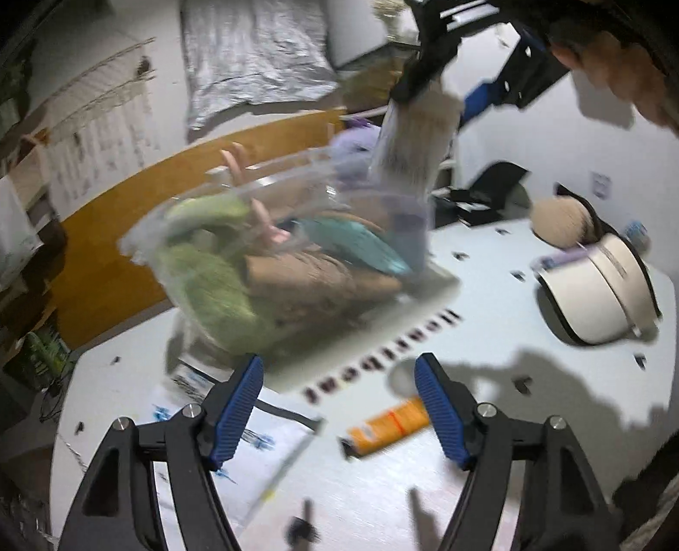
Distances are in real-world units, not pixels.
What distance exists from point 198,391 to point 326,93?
1.169m

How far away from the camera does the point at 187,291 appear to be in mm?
228

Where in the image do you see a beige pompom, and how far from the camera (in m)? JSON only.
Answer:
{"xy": [559, 222], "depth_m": 0.380}

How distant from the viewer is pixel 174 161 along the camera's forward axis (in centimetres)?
81.2

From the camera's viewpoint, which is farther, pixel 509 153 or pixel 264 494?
pixel 509 153

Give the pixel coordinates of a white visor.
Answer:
[598, 295]

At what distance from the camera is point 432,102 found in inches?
4.82

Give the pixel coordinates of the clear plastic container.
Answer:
(188,196)

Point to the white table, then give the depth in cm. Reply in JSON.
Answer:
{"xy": [489, 338], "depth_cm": 27.5}

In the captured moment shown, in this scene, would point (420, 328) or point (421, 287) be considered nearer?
point (420, 328)

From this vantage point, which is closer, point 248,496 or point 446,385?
point 446,385

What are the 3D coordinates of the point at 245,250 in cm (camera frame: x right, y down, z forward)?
(-8.7, -2.4, 23.5)

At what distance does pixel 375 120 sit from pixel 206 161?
0.654m

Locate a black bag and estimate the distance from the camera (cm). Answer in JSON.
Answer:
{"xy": [489, 188], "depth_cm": 58.9}

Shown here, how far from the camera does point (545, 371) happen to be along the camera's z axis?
21.2cm

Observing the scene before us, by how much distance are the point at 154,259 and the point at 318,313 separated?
0.191 m

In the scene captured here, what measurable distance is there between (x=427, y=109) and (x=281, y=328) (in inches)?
10.24

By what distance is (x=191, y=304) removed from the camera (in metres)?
0.238

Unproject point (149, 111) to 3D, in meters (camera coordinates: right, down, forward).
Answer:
(-0.727, -0.652, 0.678)

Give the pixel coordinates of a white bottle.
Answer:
(410, 136)

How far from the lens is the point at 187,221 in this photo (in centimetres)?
18.3

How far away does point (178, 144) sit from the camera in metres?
0.799

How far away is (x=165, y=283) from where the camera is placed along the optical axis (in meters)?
0.216
